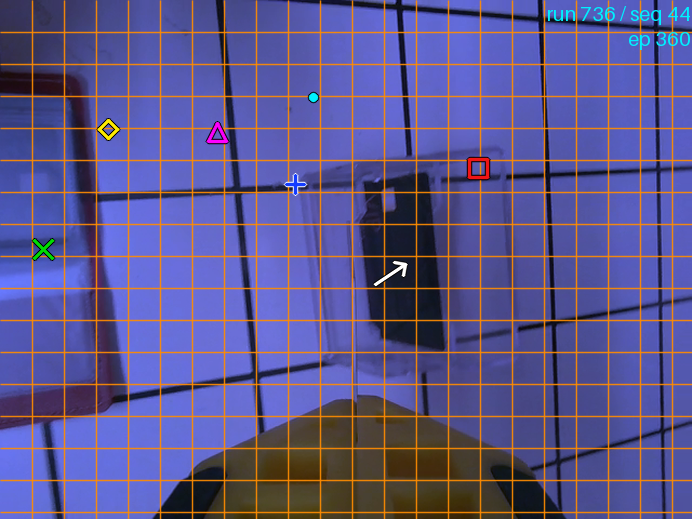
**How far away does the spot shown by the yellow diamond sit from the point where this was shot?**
20.3 centimetres

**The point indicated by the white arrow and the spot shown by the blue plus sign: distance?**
7.4 centimetres

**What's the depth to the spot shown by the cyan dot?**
23.2 centimetres

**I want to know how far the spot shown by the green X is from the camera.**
19.1 centimetres

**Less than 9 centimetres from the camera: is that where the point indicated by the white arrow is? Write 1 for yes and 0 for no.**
0

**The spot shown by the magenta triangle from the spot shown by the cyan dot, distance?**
5.5 centimetres

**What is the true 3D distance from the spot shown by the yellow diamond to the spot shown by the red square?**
20.7 centimetres

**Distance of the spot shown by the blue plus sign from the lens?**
23.2 centimetres

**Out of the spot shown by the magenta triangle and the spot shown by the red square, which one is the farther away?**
The spot shown by the red square

